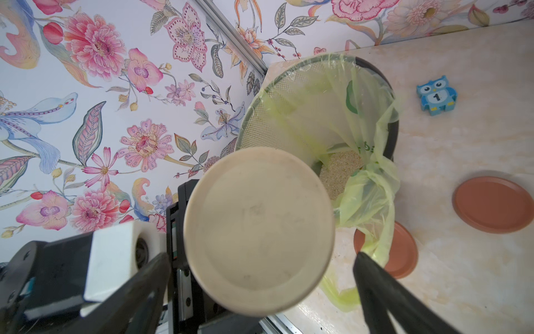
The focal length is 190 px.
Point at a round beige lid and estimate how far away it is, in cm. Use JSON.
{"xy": [258, 223], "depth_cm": 10.1}
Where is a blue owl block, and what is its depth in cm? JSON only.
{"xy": [436, 94], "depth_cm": 38.1}
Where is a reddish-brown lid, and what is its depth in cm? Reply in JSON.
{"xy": [401, 265], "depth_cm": 26.5}
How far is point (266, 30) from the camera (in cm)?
63.1
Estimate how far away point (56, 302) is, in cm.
7.7
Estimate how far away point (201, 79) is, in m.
0.667
